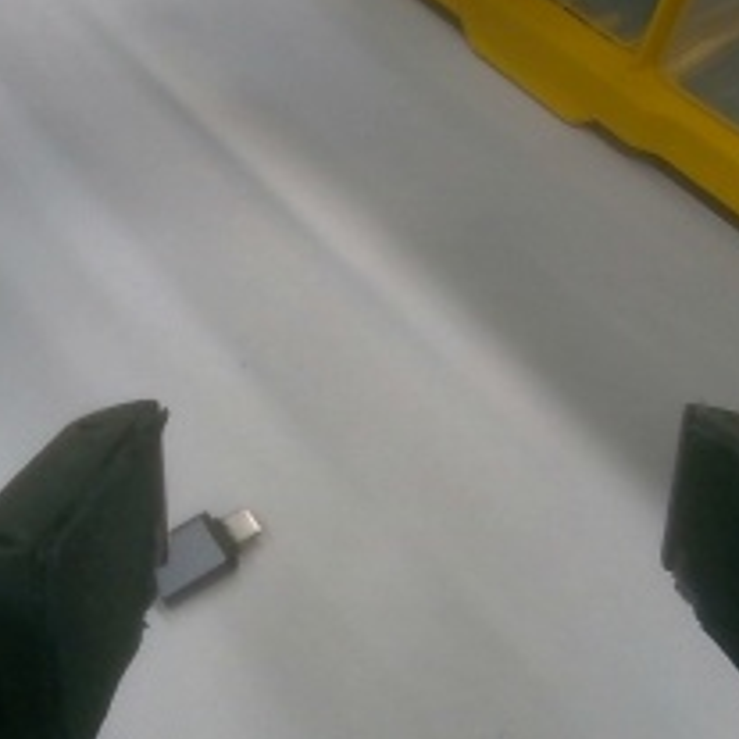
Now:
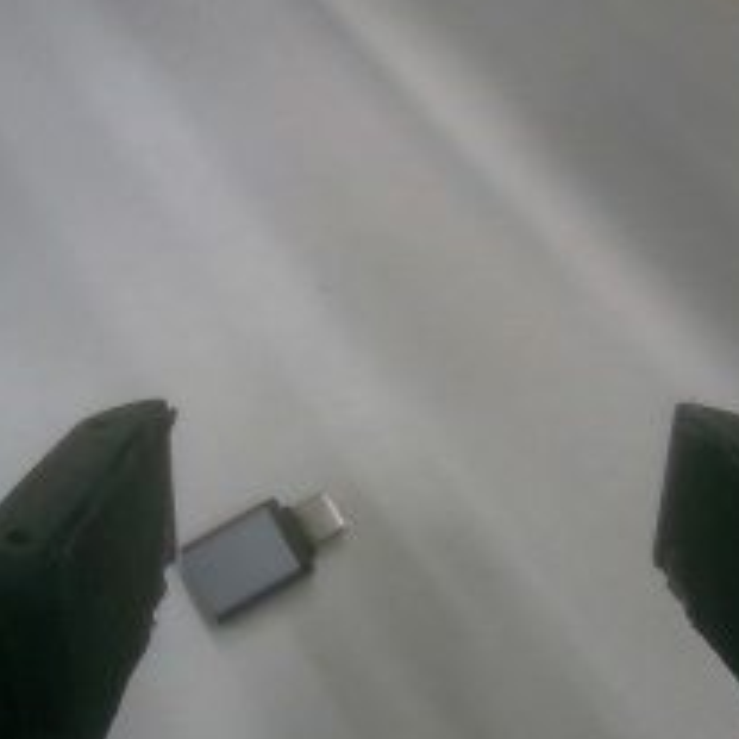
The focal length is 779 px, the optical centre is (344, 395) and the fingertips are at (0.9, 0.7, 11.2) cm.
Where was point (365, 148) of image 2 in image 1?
[272, 261]
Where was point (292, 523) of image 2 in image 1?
[221, 529]
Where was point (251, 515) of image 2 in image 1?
[190, 524]
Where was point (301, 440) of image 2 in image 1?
[228, 471]
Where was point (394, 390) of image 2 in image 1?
[300, 433]
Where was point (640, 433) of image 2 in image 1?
[509, 469]
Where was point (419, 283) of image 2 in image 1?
[318, 358]
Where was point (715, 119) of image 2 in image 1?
[539, 232]
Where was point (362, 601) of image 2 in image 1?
[282, 591]
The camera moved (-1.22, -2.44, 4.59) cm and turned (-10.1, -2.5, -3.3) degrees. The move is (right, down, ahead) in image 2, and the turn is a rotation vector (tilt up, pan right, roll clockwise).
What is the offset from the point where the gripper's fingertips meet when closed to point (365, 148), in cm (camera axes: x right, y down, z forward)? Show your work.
In image 1: (272, 261)
Lens distortion: small
Without the rotation = (272, 261) rotated by (10.1, 2.5, 3.3) degrees = (316, 111)
Disparity in x = 316 - 365 = -49 px
Pixels from centre = 316 - 344 = -28 px
Depth = (focal length * move right - pixels from centre * move ahead) / disparity = (779 * (-1.22) - (-28) * 4.59) / (-49) = (-950.38 - (-128.52)) / (-49) = -821.86 / (-49) = 16.8 cm
Right of the camera = (x - centre x) * depth / focal length = (365 - 344) * 16.8 / 779 = 0.5 cm
Down from the camera = (y - centre y) * depth / focal length = (148 - 395) * 16.8 / 779 = -5.3 cm
From the fingertips = (right, down, depth) - fingertips = (0.5, -5.3, 16.8) - (0.9, 0.7, 11.2) = (-0.4, -6.0, 5.6) cm
Between the fingers? no
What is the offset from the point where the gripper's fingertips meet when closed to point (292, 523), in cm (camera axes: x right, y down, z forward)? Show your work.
In image 1: (221, 529)
Lens distortion: small
Without the rotation = (221, 529) rotated by (10.1, 2.5, 3.3) degrees = (254, 384)
Disparity in y = 384 - 523 = -139 px
Pixels from centre = 384 - 395 = -11 px
Depth = (focal length * move down - pixels from centre * move ahead) / disparity = (779 * (-2.44) - (-11) * 4.59) / (-139) = (-1900.76 - (-50.49)) / (-139) = -1850.27 / (-139) = 13.3 cm
Right of the camera = (x - centre x) * depth / focal length = (292 - 344) * 13.3 / 779 = -0.9 cm
Down from the camera = (y - centre y) * depth / focal length = (523 - 395) * 13.3 / 779 = 2.2 cm
From the fingertips = (right, down, depth) - fingertips = (-0.9, 2.2, 13.3) - (0.9, 0.7, 11.2) = (-1.8, 1.5, 2.1) cm
Between the fingers? no
